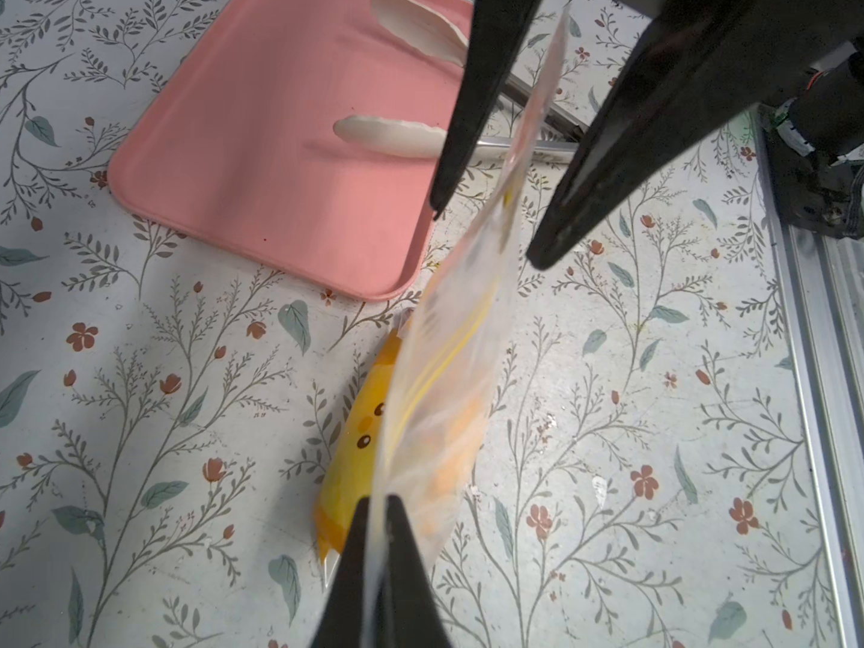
Prompt: pointing at the pink tray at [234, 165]: required horizontal and vertical move
In cm, please. Roughly is fine.
Response: 10 cm left; 3 cm up

Prompt: how far is the pink tray in front of gripper along the direction its pointing
In cm, please. Roughly is fine.
Response: 24 cm

